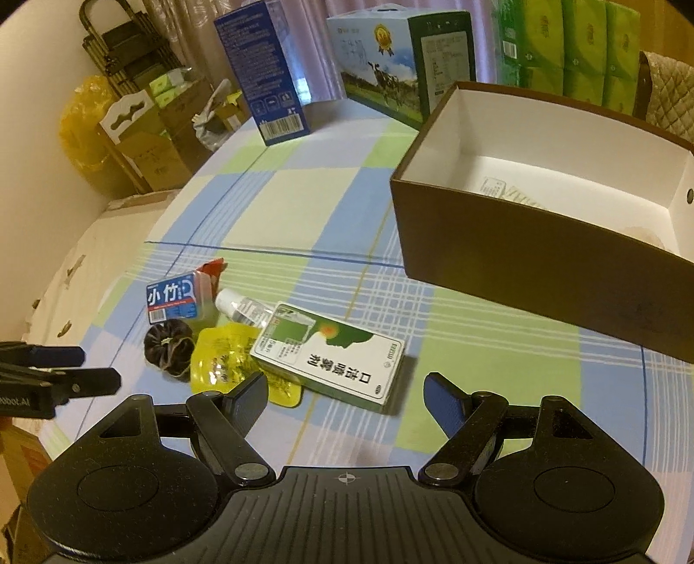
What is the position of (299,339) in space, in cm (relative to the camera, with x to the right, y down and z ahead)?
(-3.7, 3.0, 25.6)

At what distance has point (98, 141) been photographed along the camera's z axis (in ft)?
3.389

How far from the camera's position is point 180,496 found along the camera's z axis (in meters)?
0.046

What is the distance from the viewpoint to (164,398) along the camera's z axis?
0.993ft

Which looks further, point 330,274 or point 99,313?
point 99,313

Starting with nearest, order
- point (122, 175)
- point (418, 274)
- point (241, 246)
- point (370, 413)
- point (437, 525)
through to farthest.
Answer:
1. point (437, 525)
2. point (370, 413)
3. point (418, 274)
4. point (241, 246)
5. point (122, 175)

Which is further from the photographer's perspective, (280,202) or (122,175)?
(122,175)

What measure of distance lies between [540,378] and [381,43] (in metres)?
0.512

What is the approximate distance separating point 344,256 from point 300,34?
59.2 cm

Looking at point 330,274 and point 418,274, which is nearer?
point 418,274

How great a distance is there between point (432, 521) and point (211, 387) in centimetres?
26.3

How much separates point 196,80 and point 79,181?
31.63 inches

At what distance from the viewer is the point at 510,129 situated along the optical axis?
0.347 metres

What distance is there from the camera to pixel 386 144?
0.475 m

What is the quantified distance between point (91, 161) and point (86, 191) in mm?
228

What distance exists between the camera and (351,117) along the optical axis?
56.1cm

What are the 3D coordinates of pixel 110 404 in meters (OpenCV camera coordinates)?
(-0.291, 0.129, 0.311)

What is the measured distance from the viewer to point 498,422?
76 millimetres

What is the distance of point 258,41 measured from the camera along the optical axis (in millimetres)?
390

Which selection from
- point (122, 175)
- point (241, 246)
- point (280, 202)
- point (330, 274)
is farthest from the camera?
point (122, 175)

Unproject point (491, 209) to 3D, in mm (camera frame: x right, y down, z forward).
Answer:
(99, -62, 200)

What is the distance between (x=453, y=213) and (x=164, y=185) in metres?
1.345

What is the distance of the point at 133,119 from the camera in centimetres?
110.7
